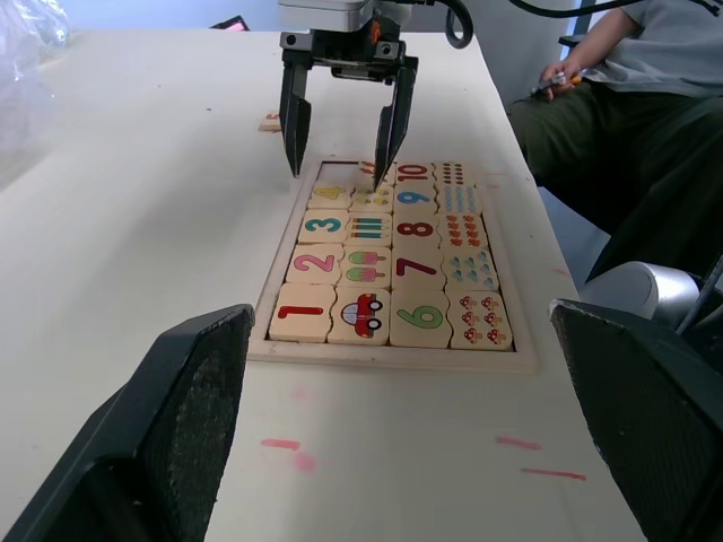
### does the small loose tile at pixel [269, 123] sit closer to the lens than the seated person at pixel [650, 92] does
Return a boolean.
true

### does the spot at pixel [464, 364] sit closer to the lens than the spot at pixel [456, 204] does
Return a boolean.
true

### does the spot at pixel [199, 492] sit closer to the lens than the spot at pixel [37, 25] does
Return a boolean.
true

### does the spot at pixel [441, 174] sit closer to the lens than the spot at pixel [337, 526] does
Return a boolean.
false

### Estimate the real-world distance between the seated person at pixel [650, 92] and the small loose tile at pixel [269, 123]. Measure in m.
0.888 meters

### Could you estimate how far the spot at pixel [597, 370] is from the camera (m)?
0.084 meters

### Estimate the distance that separates the spot at pixel [464, 364] and the spot at pixel [441, 174]. Measure in m.
0.170 meters

